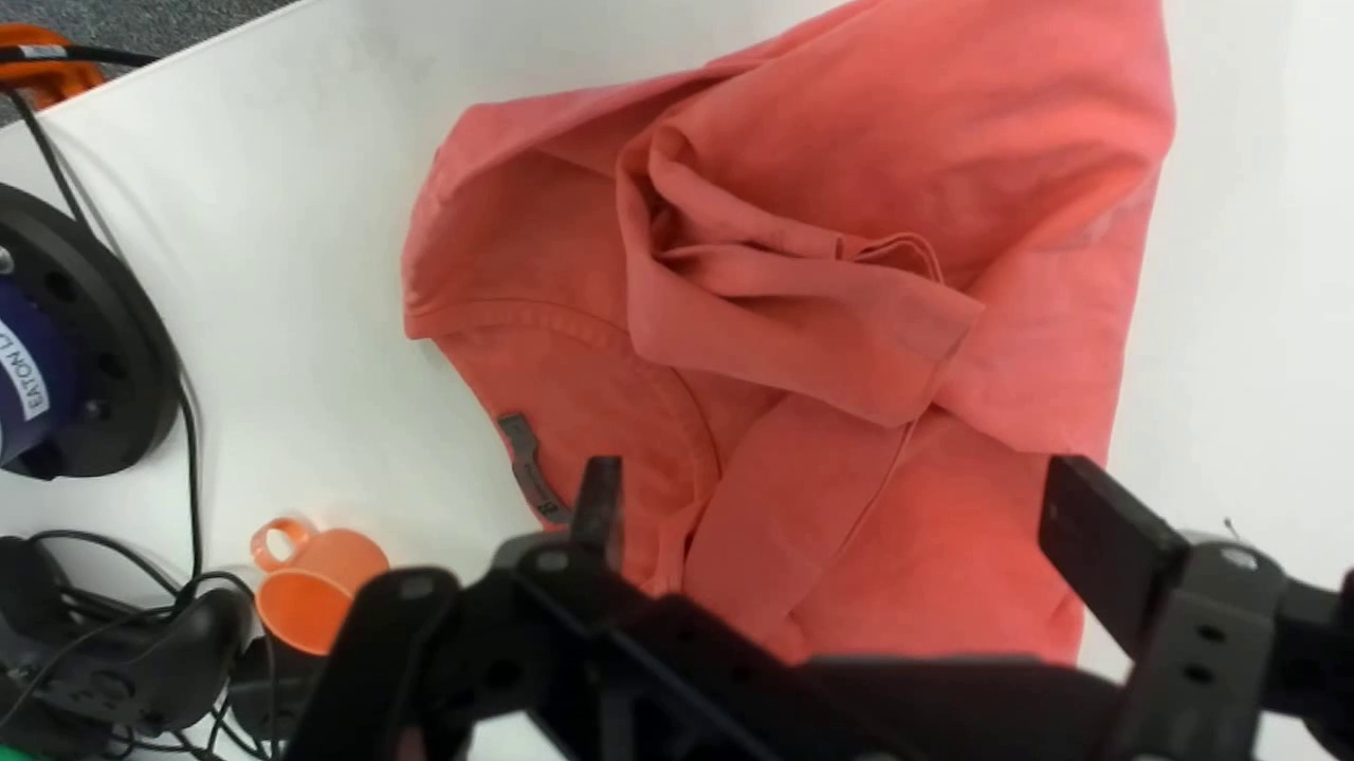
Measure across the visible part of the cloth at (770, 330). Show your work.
True size: about 28.3 cm
Edges: (407, 330), (1126, 330)
Apparent size = 1126 - 407 = 719 px
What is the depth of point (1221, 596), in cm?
10.4
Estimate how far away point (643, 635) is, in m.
0.09
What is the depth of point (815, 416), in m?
0.30
